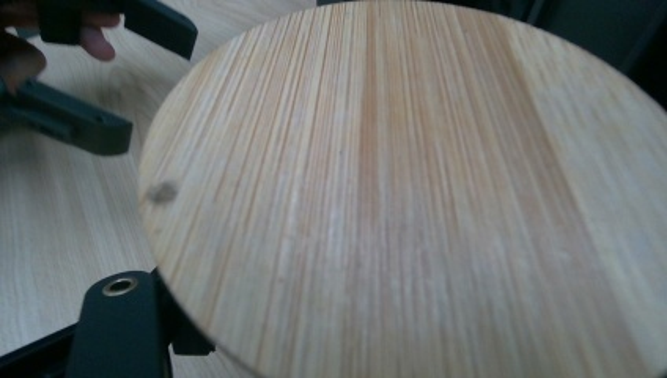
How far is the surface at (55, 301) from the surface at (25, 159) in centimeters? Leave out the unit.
12
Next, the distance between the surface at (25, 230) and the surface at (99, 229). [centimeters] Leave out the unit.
4
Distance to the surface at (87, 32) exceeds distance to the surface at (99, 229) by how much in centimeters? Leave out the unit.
4
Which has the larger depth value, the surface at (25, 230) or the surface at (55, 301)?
surface at (25, 230)
